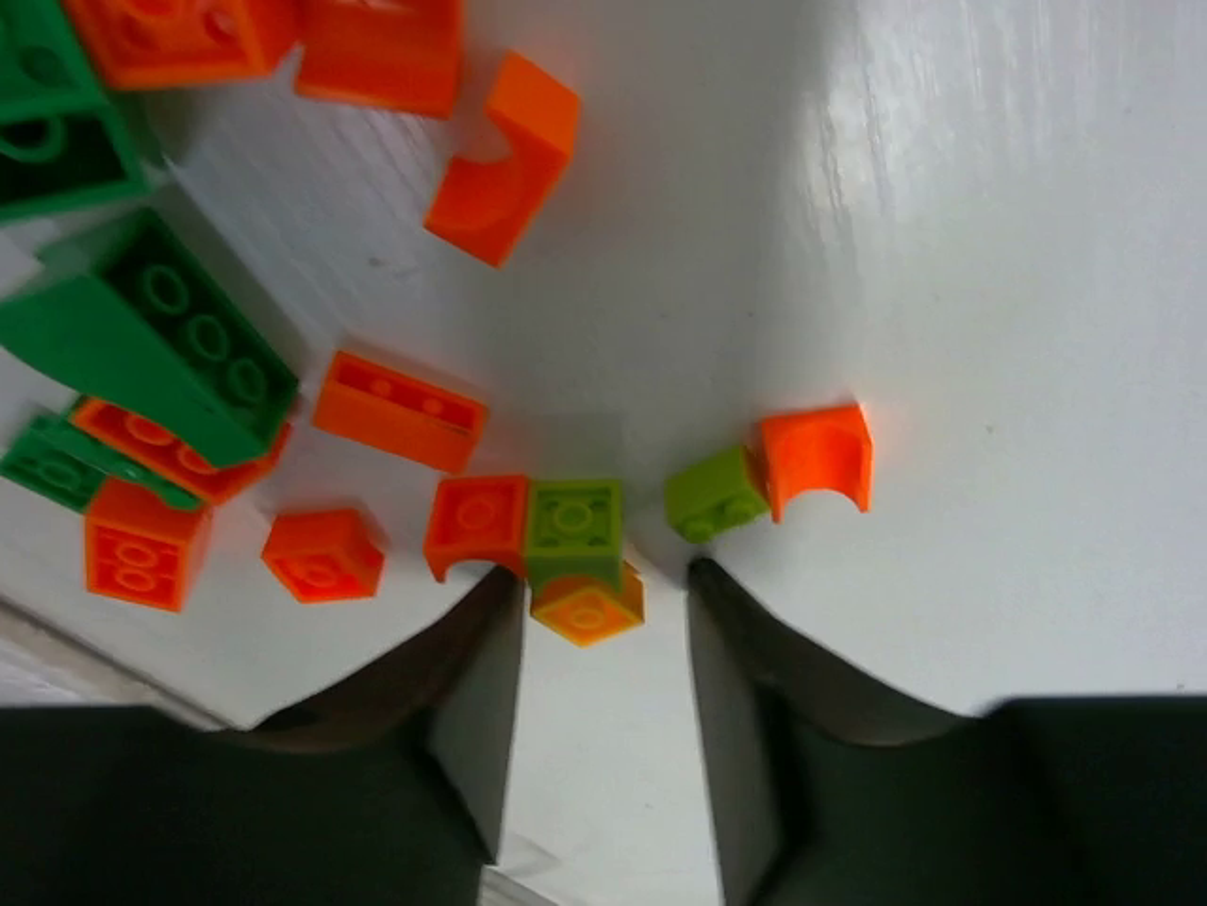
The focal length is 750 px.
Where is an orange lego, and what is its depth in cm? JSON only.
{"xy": [487, 202], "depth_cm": 8.0}
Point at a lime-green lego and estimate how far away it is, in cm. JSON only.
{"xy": [713, 495], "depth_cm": 12.0}
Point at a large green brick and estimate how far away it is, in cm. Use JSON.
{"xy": [123, 319], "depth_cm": 8.7}
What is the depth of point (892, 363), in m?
0.110
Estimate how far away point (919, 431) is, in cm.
12.0
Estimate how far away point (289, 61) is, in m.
0.080
